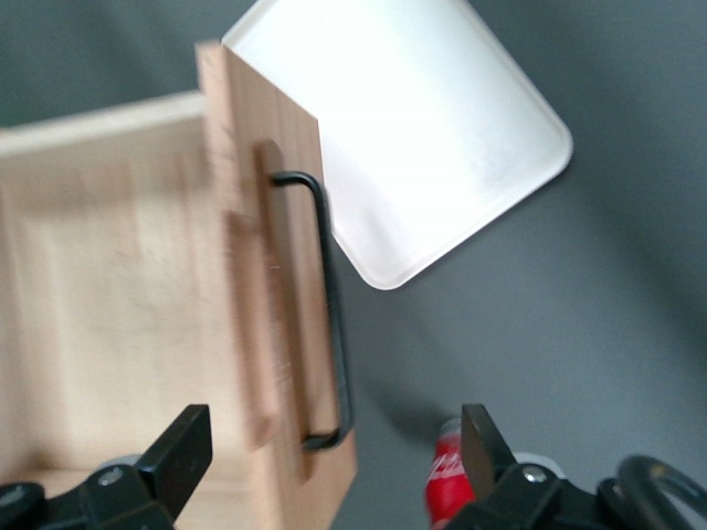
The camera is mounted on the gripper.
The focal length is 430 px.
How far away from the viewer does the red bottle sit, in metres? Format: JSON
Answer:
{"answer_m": 0.398}
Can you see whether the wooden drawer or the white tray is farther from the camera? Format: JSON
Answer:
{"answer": "white tray"}
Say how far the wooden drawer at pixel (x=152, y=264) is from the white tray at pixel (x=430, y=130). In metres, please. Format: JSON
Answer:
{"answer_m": 0.324}
